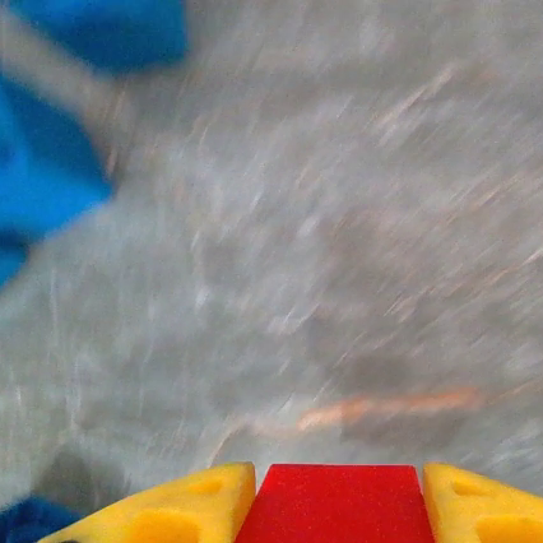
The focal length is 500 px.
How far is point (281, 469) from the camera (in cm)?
10.4
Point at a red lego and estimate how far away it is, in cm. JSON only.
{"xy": [334, 538], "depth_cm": 7.8}
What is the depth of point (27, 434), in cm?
16.2
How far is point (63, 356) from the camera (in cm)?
16.1
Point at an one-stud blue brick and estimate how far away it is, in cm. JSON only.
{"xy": [14, 168], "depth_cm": 12.1}
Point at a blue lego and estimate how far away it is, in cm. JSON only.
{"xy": [123, 37], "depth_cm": 13.6}
